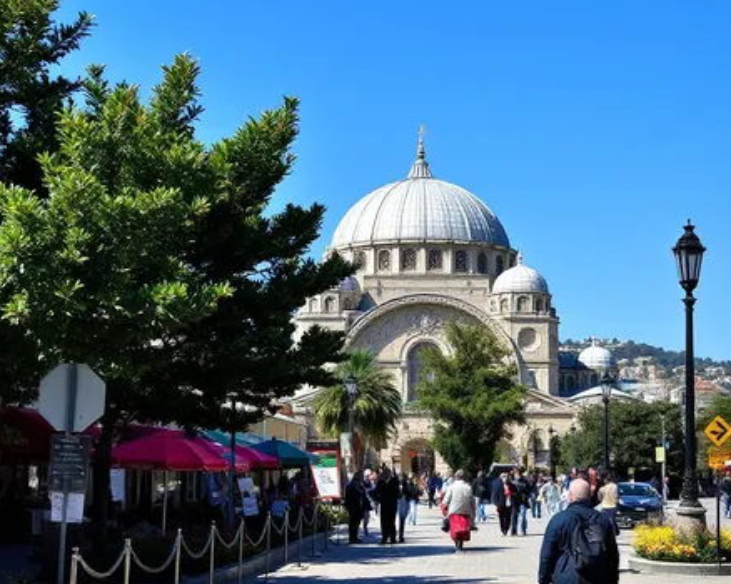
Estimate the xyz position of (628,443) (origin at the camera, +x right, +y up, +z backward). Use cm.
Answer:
(1567, -900, -7421)

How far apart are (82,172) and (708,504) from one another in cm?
5253

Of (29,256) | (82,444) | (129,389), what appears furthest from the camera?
(129,389)

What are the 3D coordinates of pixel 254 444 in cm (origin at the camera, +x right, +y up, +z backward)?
(-268, -369, -3031)

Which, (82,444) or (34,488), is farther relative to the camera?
(34,488)

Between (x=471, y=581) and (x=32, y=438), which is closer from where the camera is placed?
(x=471, y=581)

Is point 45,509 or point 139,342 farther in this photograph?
point 45,509

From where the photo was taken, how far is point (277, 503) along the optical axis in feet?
90.1

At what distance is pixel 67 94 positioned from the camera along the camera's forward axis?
12611mm

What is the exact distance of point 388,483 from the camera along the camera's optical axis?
88.3ft

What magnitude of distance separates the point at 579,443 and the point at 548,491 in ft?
128

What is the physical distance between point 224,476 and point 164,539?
14488 millimetres

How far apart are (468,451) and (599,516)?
1922 inches

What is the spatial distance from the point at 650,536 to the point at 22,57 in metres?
12.7

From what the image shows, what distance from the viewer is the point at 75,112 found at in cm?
1028

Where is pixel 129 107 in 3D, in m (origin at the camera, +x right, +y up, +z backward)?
(-1.96, 1.53, -10.55)

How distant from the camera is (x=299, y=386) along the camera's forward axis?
19096 mm

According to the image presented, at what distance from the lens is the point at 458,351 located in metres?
59.9

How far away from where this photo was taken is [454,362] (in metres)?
59.3

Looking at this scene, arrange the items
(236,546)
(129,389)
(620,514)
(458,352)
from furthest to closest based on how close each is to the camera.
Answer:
(458,352) → (620,514) → (236,546) → (129,389)

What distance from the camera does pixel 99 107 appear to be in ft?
42.1

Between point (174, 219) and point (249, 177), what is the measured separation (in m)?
5.93

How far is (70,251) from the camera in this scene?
30.4ft
